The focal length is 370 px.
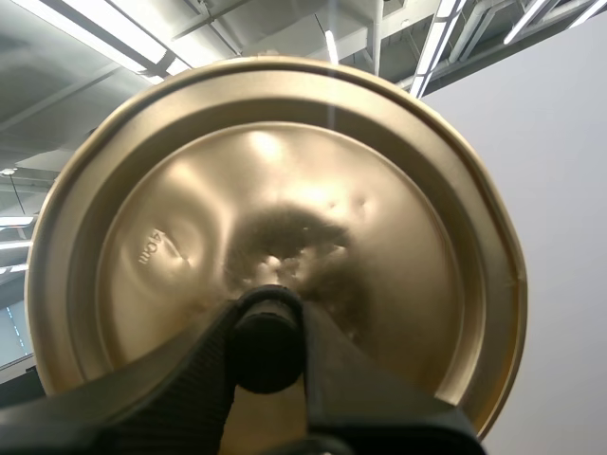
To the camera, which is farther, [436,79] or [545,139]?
[436,79]

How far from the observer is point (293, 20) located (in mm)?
3253

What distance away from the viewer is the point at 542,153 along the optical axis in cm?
43.4

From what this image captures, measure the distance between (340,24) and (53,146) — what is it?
10.212 feet

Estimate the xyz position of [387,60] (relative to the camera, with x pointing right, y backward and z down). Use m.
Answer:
(0.988, -4.601, -2.034)

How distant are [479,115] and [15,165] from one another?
15.295 feet

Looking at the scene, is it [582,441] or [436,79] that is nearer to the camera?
[582,441]

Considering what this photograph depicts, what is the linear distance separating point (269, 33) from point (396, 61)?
191.2cm

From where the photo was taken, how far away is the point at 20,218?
13.869 feet

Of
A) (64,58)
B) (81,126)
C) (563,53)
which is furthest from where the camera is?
(81,126)

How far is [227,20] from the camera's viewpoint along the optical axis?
9.738 ft

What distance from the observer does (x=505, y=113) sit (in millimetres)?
440

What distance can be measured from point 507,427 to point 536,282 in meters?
0.19

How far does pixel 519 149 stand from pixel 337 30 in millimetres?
3590

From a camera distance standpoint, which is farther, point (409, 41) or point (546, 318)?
point (409, 41)

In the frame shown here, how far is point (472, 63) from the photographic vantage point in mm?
4393

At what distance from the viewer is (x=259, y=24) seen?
3.15m

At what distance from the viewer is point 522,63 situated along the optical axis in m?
0.43

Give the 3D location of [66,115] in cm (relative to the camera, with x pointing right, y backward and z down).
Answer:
(-217.9, -330.3, -97.1)

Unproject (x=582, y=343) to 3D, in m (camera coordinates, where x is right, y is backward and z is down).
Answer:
(0.329, -0.439, 0.145)

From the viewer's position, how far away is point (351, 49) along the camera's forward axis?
3959 mm

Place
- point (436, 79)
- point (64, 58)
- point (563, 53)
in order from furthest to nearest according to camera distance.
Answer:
point (436, 79) > point (64, 58) > point (563, 53)

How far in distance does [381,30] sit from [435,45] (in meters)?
0.62
